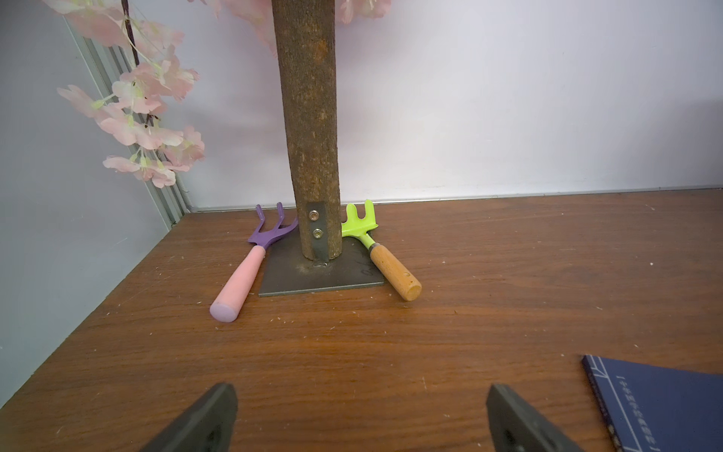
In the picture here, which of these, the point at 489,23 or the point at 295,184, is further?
the point at 489,23

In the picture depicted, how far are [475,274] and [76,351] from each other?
1.351 feet

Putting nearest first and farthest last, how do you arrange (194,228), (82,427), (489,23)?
(82,427)
(489,23)
(194,228)

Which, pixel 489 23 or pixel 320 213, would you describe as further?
pixel 489 23

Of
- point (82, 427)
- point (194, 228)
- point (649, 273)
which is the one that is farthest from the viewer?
point (194, 228)

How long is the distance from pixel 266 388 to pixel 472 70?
18.16 inches

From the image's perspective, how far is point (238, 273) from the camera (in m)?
0.283

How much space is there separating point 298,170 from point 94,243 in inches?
11.01

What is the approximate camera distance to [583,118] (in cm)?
42.1

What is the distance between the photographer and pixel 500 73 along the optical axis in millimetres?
387

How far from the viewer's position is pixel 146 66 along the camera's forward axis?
7.98 inches

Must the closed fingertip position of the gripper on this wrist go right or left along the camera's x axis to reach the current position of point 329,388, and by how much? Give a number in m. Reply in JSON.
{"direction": "left", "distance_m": 0.025}

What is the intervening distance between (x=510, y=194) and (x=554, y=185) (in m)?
0.083

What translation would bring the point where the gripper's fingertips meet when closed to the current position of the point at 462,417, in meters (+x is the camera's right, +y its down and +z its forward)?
(0.074, 0.073, 0.089)

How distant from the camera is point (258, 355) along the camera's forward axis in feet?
0.746

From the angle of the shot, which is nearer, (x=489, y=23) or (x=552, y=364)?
(x=552, y=364)

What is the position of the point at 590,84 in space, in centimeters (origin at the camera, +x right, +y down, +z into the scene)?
(36.1, -22.4, 39.8)

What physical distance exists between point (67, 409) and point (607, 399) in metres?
0.417

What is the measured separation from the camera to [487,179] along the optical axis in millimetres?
463

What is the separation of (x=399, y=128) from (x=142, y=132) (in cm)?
32.7

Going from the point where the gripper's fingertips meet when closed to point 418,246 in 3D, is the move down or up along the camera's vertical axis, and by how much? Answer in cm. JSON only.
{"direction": "up", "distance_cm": 3.8}

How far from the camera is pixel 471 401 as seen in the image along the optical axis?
0.192m

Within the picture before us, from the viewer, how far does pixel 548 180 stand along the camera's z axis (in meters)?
0.467

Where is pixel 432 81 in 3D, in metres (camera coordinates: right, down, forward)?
(0.107, -0.220, 0.383)

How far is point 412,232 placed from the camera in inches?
14.60

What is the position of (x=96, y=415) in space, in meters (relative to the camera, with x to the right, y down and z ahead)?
(-0.206, 0.129, 0.195)

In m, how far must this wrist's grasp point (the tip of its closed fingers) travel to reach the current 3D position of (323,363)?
0.139
